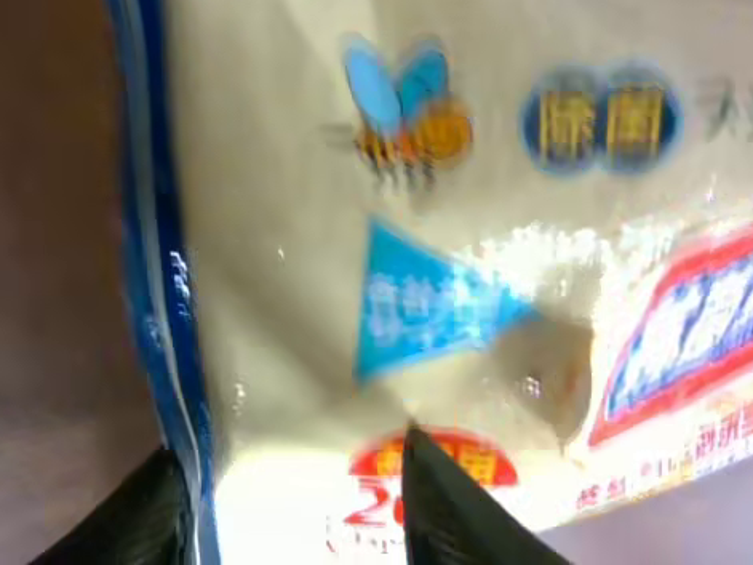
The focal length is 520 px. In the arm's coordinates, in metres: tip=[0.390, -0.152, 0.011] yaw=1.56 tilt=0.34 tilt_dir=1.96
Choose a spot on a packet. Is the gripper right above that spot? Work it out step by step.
Packet: at (477, 247)
Spot straight below the gripper: (274, 412)
Error right in the image ~ 0.045 m
Error up in the image ~ 0.033 m
Image right, in the arm's axes = (cos(yaw), sin(yaw)) = (cos(1.56), sin(1.56)) = (0.011, 1.000)
Image up, in the arm's axes = (-sin(yaw), cos(yaw)) = (-1.000, 0.011)
Move = error right * image right + error up * image up = 0.045 * (0.011, 1.000) + 0.033 * (-1.000, 0.011) = (-0.033, 0.045) m
Target = tip + move = (0.390, -0.152) + (-0.033, 0.045) = (0.357, -0.107) m
Length of the move = sqrt((-0.033)**2 + 0.045**2) = 0.056 m
Lined up (within 0.02 m)? 0.056 >= 0.02, so no
